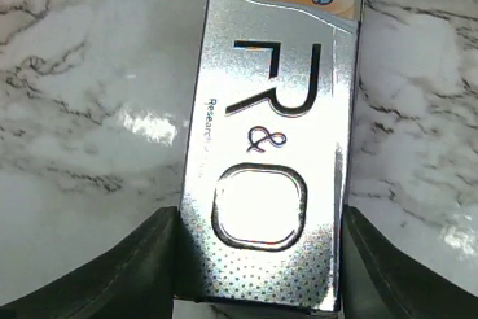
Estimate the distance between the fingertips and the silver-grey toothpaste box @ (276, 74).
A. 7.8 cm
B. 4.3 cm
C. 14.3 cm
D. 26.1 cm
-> B.
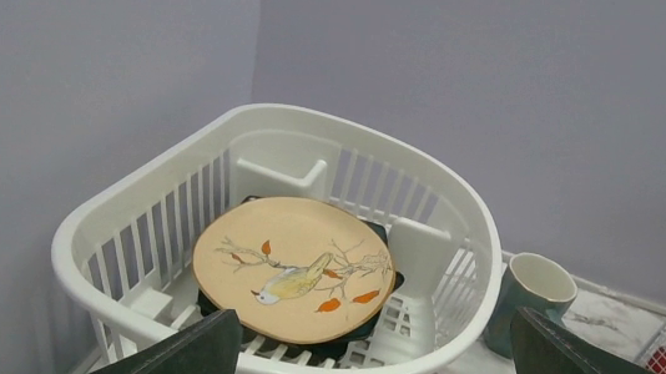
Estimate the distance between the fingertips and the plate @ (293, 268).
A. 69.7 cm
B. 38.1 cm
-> B.
